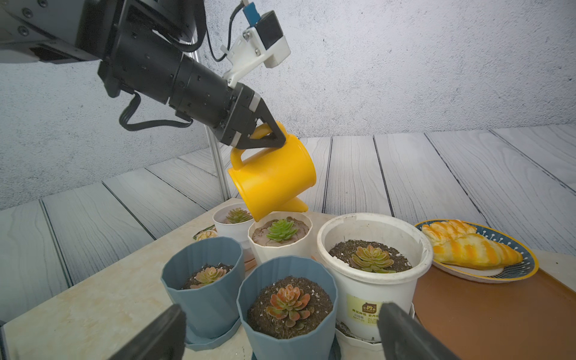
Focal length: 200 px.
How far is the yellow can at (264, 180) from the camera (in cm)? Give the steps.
Real span ≈ 12.0 cm
Edge pixels: (240, 194), (310, 155)
Span in the image = √((310 - 240)² + (194 - 155)²) = 80 px
Depth = focal length · real span / span in the image = 200 · 12.0 / 80 = 30.0 cm
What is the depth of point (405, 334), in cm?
7.4
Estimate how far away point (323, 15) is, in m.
0.557
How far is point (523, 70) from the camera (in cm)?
41.1
